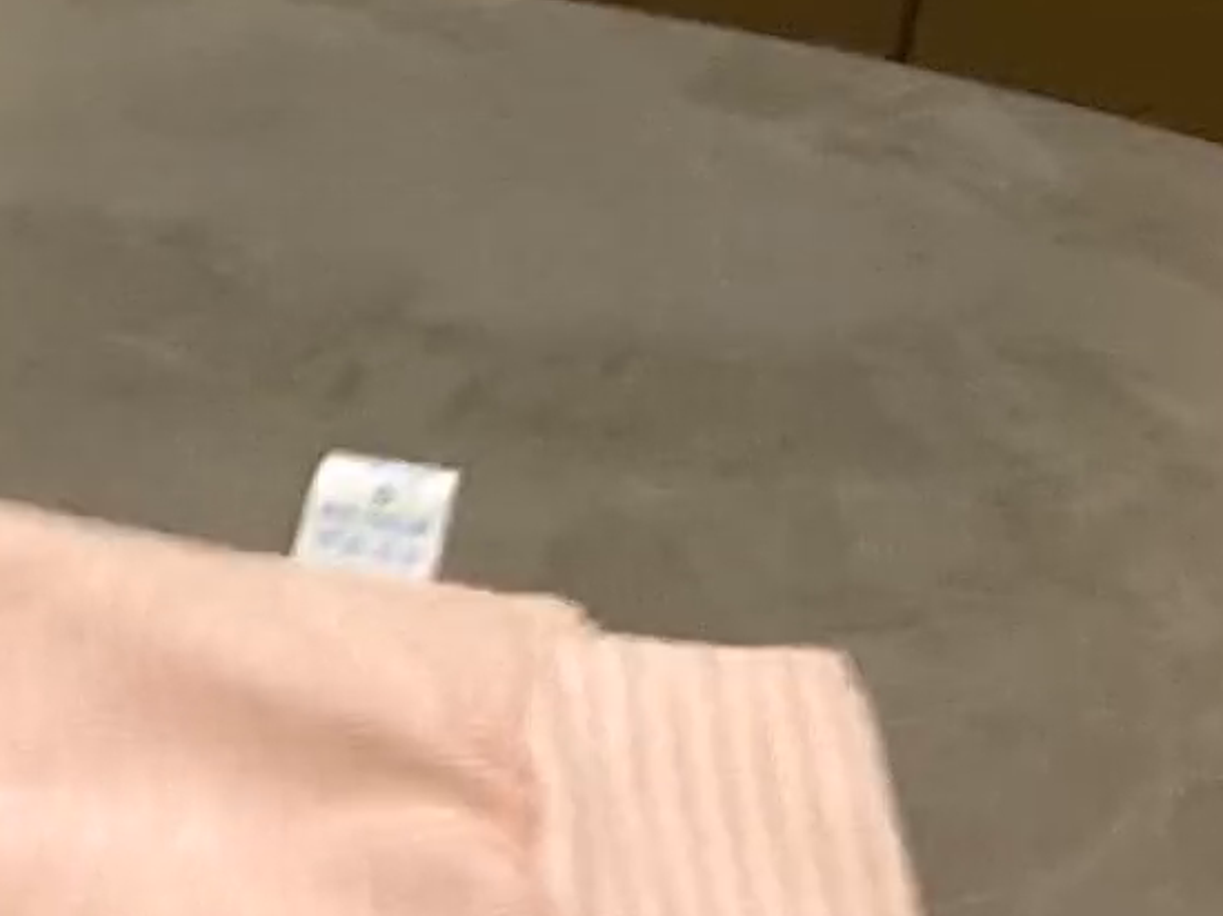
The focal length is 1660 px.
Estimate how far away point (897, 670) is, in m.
0.244
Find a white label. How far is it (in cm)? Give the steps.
Pixel: (381, 512)
Endpoints: (302, 505), (448, 527)
Span in the image = √((448 − 302)² + (527 − 505)²) = 148 px
Physical span ≈ 2.3 cm
Distance = focal length × physical span ÷ span in the image = 1660 × 2.3 ÷ 148 = 25.8 cm
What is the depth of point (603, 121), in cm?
40.0
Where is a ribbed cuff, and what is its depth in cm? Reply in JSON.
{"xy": [710, 812], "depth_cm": 19.1}
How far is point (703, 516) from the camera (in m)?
0.271
